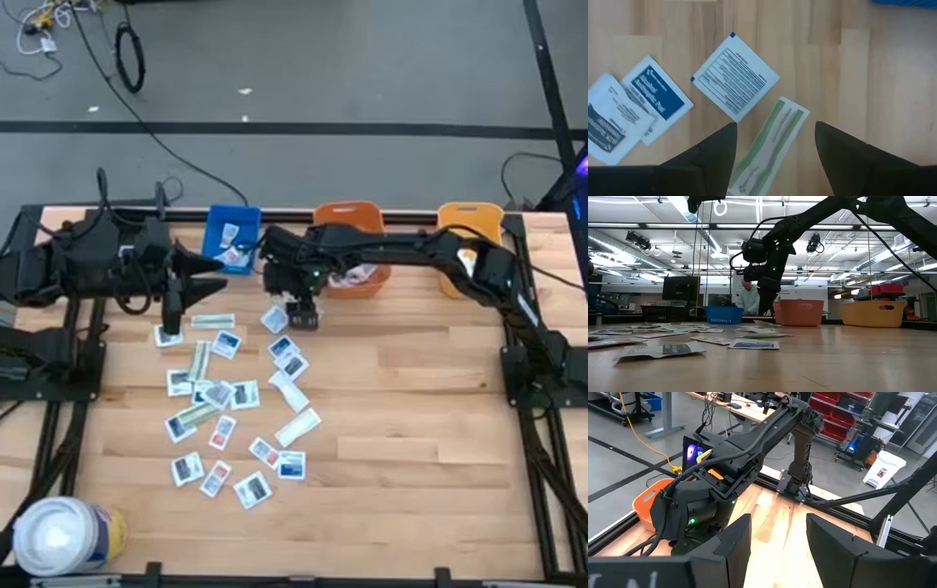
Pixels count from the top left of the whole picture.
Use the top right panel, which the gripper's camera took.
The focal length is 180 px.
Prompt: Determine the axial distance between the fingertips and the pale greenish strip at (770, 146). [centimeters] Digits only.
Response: 2.2

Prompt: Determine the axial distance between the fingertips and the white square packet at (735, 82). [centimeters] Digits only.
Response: 3.6

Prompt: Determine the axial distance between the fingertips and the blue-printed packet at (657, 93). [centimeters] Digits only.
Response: 3.2

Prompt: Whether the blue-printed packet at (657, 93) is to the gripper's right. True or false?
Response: false

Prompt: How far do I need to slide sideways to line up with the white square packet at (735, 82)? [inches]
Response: left by 1.2

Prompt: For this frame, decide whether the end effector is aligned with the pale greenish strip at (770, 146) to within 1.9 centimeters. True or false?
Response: false

